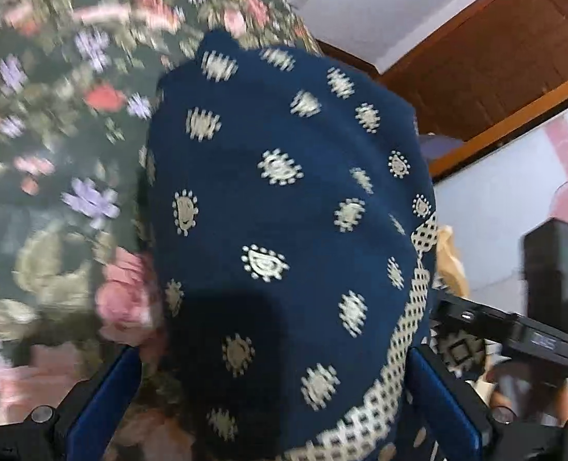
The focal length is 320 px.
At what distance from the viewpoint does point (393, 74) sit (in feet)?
6.08

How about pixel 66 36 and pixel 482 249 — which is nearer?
pixel 66 36

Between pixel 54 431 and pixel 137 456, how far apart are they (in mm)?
72

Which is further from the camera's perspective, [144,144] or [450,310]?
[450,310]

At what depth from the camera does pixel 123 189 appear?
0.15 m

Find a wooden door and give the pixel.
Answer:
(530, 44)

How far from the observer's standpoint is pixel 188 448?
12.0cm

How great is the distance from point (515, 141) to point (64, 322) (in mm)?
1238

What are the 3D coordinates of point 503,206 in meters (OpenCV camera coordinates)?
(0.774, -0.102, 0.929)

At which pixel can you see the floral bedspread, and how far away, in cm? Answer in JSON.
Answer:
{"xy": [29, 213], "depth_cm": 11.5}

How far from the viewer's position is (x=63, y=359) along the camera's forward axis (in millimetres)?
103

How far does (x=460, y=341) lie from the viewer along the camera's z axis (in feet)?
0.63

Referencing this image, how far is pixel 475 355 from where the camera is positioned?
7.50 inches

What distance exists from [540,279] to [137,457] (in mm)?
279

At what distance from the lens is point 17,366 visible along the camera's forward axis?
0.09 meters

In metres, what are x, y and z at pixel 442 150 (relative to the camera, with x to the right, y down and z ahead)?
(0.787, -0.411, 1.417)

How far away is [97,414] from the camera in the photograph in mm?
70

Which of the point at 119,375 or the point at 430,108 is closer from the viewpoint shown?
the point at 119,375

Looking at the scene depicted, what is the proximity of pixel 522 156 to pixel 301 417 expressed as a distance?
1174mm
